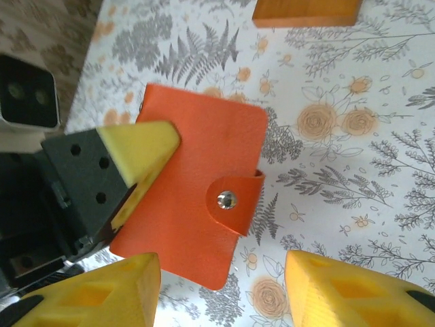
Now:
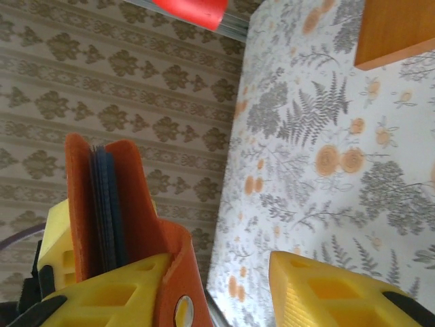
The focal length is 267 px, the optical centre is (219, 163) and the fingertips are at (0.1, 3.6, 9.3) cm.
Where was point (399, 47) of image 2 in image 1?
[293, 14]
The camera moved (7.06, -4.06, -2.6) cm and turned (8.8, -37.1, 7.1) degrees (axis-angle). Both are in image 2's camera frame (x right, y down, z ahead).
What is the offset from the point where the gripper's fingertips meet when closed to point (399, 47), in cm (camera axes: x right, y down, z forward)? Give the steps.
In image 1: (293, 14)
Lens distortion: small
Corrected for the turn = (293, 14) rotated by (-8.8, 37.1, -7.1) degrees = (510, -17)
Parallax in x = 510 − 399 = 111 px
Pixels from centre = 510 − 219 = 291 px
Depth = (focal length × move right − pixels from centre × move ahead) ÷ parallax = (267 × 7.06 − 291 × (-2.6)) ÷ 111 = (1885.02 − (-756.6)) ÷ 111 = 2641.62 ÷ 111 = 23.8 cm
Right of the camera ≈ 16.3 cm
Down from the camera ≈ -10.5 cm
Offset = (right, down, depth) − fingertips = (16.3, -10.5, 23.8) − (0.1, 3.6, 9.3) = (16.2, -14.1, 14.5) cm
Would closing now pinch that exact spot? no
